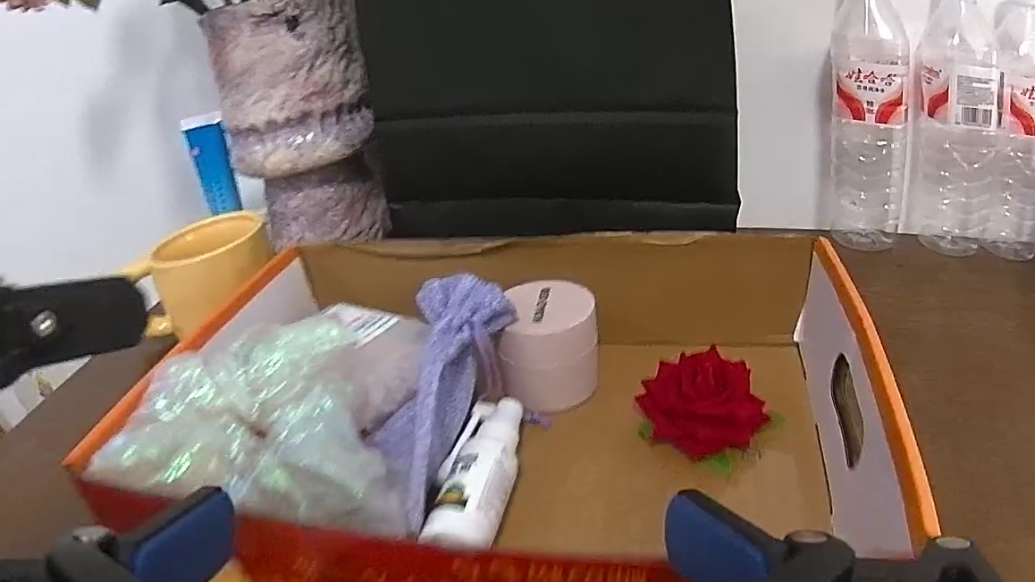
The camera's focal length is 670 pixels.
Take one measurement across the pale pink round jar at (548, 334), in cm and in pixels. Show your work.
Real span ~ 7.2 cm
Edge pixels: (548, 280), (548, 414)
Apparent span = 414 - 280 = 134 px
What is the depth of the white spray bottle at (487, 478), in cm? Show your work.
Real span ~ 3.2 cm
Edge pixels: (443, 463), (513, 487)
Apparent span = sqrt((513 - 443)**2 + (487 - 463)**2) = 74 px
Distance = focal length * real span / apparent span = 670 * 3.2 / 74 = 29.0 cm
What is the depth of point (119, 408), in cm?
28.5
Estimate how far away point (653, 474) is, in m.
0.29
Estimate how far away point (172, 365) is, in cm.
28.7
